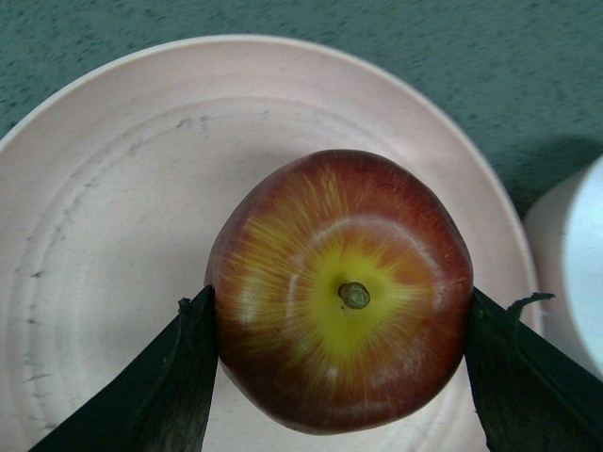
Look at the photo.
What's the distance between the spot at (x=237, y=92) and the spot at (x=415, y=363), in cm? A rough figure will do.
13
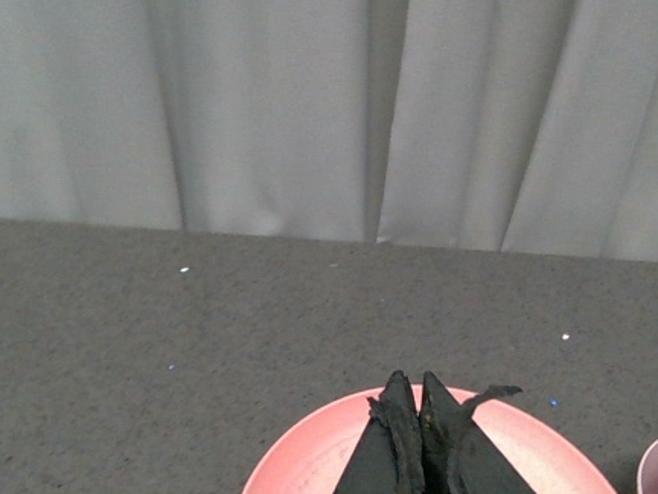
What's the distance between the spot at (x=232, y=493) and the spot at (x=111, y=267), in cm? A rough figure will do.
29
